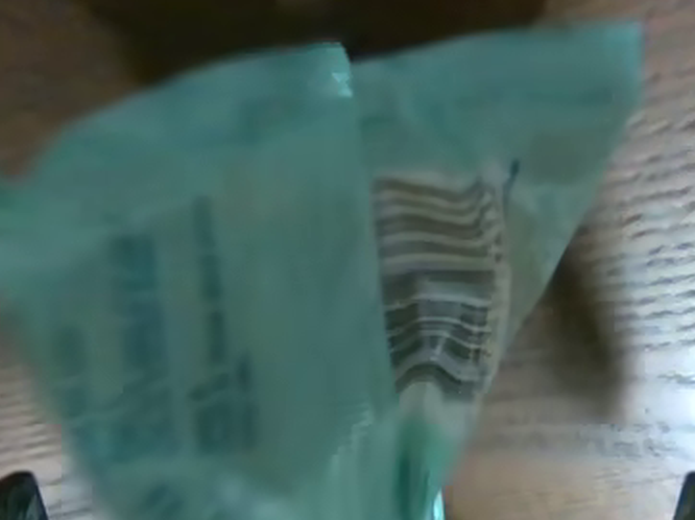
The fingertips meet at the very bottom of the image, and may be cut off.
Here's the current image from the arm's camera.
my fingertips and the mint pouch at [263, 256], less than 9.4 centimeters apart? yep
